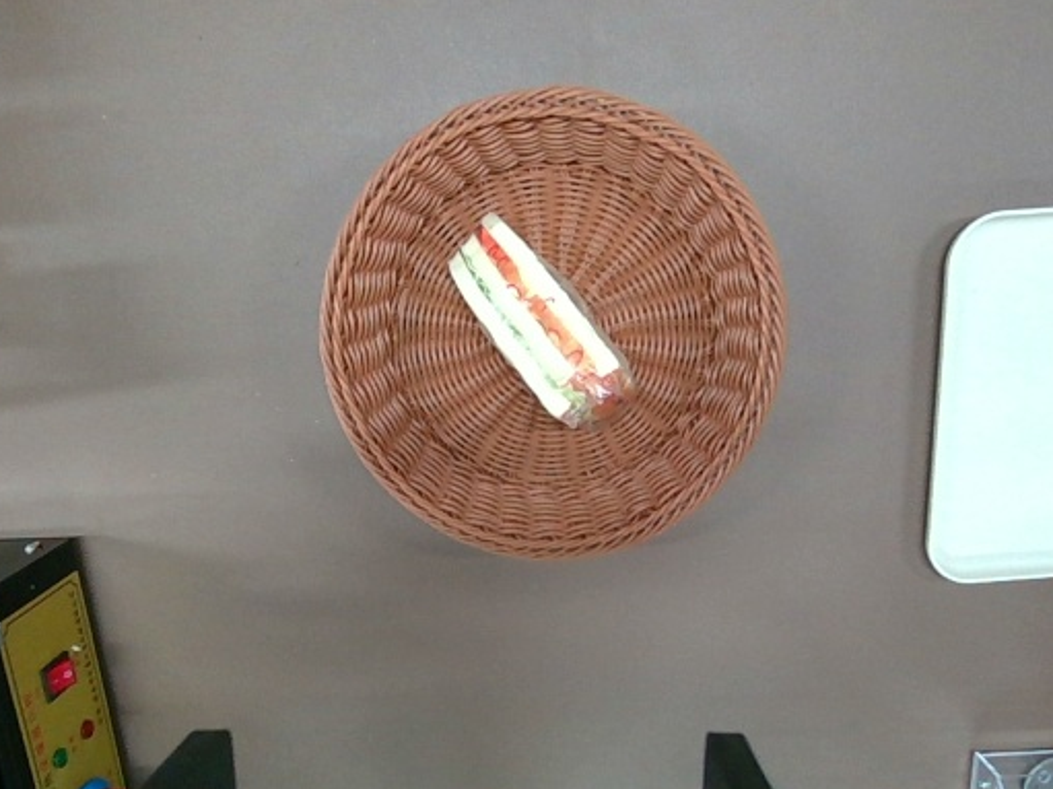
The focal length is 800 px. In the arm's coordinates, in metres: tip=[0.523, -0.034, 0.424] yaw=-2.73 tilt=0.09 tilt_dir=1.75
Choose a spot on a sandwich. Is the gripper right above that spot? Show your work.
Sandwich: pixel (534, 322)
Going straight down, the gripper lands at: (526, 416)
Offset right in the image ≈ 0.008 m
Offset up in the image ≈ 0.069 m
Image right, in the arm's axes = (cos(yaw), sin(yaw)) = (cos(-2.73), sin(-2.73)) = (-0.916, -0.400)
Image up, in the arm's axes = (-sin(yaw), cos(yaw)) = (0.400, -0.916)
Move = offset right × image right + offset up × image up = 0.008 × (-0.916, -0.400) + 0.069 × (0.400, -0.916) = (0.020, -0.066) m
Goal = tip + move = (0.523, -0.034) + (0.020, -0.066) = (0.543, -0.100) m
Distance to move = √(0.020² + (-0.066)²) = 0.069 m
Lined up (within 0.02 m)? 0.069 ≥ 0.02, so no
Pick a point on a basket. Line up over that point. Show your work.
Basket: pixel (388, 439)
Going straight down, the gripper lands at: (526, 416)
Offset right in the image ≈ -0.092 m
Offset up in the image ≈ -0.010 m
Image right, in the arm's axes = (cos(yaw), sin(yaw)) = (cos(-2.73), sin(-2.73)) = (-0.916, -0.400)
Image up, in the arm's axes = (-sin(yaw), cos(yaw)) = (0.400, -0.916)
Move = offset right × image right + offset up × image up = -0.092 × (-0.916, -0.400) + (-0.010) × (0.400, -0.916) = (0.080, 0.046) m
Goal = tip + move = (0.523, -0.034) + (0.080, 0.046) = (0.603, 0.012) m
Distance to move = √(0.080² + 0.046²) = 0.092 m
Lined up before the move (within 0.02 m)? 0.092 ≥ 0.02, so no
